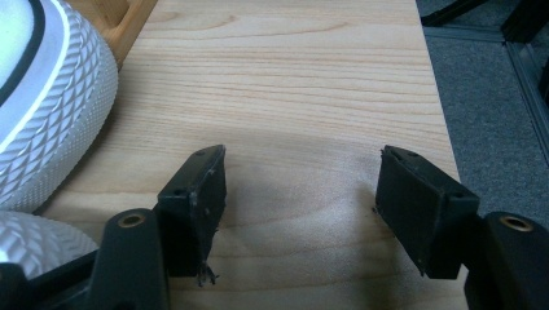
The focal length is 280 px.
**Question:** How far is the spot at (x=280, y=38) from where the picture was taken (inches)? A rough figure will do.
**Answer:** 6 in

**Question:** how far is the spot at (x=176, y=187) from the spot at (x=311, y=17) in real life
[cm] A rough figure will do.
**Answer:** 14 cm

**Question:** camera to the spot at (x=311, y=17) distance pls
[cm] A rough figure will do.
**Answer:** 16 cm

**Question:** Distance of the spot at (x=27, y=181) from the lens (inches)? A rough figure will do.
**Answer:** 4 in

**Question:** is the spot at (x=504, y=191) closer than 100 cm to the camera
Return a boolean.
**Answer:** true

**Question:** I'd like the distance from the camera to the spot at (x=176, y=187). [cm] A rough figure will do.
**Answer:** 7 cm

